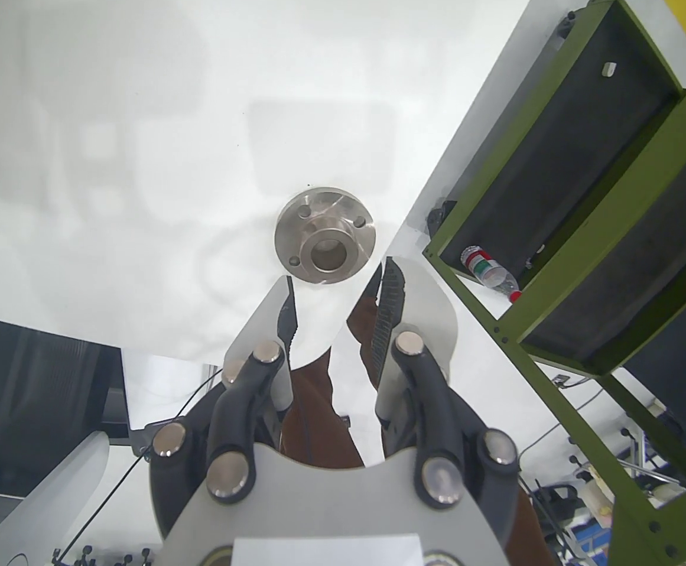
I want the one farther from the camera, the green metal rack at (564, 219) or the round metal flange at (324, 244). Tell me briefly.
Looks like the green metal rack.
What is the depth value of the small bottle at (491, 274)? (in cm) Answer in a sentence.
It's roughly 70 centimetres from the lens.
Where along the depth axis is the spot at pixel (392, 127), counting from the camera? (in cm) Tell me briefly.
About 14 centimetres.
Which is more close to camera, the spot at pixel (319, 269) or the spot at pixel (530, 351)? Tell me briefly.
the spot at pixel (319, 269)
